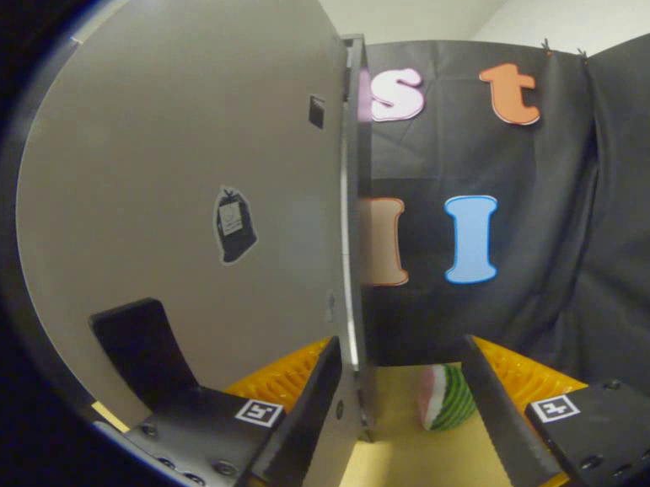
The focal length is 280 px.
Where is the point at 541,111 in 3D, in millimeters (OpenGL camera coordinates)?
(642, 490, -572)

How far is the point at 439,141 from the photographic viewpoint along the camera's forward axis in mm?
728

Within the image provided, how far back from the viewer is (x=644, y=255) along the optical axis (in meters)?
0.352

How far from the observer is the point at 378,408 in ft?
2.026

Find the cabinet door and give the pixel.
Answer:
(198, 195)

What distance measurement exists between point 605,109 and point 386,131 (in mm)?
774

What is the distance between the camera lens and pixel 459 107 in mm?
683

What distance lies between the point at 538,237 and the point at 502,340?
1.443 feet

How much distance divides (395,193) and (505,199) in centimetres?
33.9

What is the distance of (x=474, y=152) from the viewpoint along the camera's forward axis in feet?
2.267

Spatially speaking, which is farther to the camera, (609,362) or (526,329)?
(526,329)

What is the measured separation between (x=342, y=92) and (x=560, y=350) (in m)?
1.147

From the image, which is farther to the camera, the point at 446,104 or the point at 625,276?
the point at 446,104

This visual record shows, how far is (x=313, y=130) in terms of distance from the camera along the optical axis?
0.966 feet

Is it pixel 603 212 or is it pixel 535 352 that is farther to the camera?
pixel 535 352

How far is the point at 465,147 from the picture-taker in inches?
27.53

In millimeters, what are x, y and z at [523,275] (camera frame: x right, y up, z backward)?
(599, -125, -683)

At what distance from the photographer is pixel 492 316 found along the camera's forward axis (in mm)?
752
